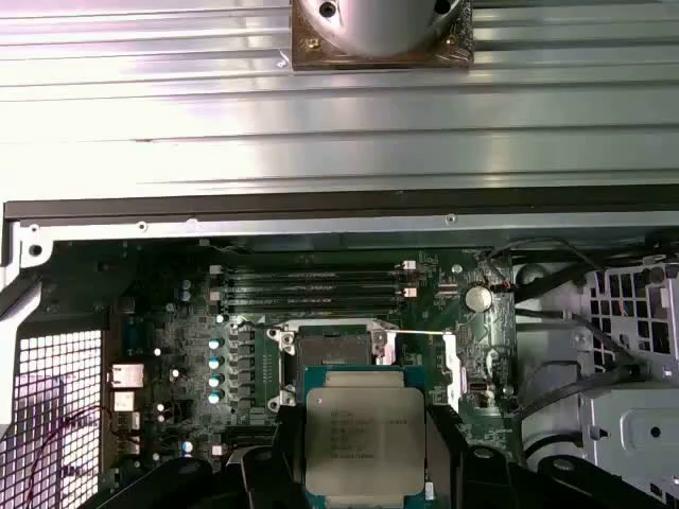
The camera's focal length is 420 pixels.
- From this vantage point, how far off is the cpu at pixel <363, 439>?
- It's 15 cm away.
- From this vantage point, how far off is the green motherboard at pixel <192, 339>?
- It's 33 cm away.
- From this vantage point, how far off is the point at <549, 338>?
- It's 34 cm away.
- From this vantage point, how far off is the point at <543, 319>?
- It's 34 cm away.
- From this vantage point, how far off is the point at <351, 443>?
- It's 15 cm away.
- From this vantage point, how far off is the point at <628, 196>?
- It's 18 cm away.
